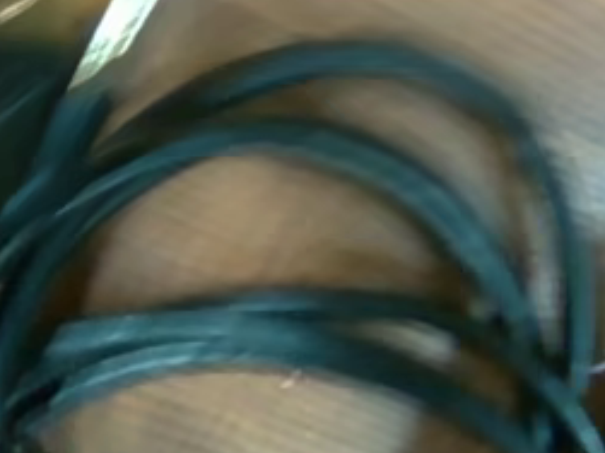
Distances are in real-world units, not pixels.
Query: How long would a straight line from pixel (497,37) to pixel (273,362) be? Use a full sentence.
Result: distance from pixel (497,37) to pixel (273,362) is roughly 6.6 centimetres
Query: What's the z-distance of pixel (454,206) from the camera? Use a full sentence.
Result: From the viewpoint of this photo, pixel (454,206) is 13.3 centimetres away.
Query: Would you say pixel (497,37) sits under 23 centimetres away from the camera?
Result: yes
